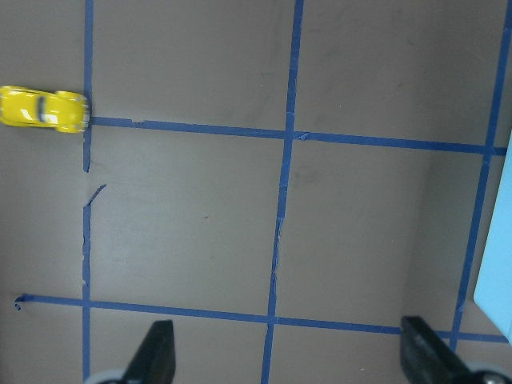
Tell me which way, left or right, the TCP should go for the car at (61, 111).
left

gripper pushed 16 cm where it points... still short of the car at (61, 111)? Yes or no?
yes

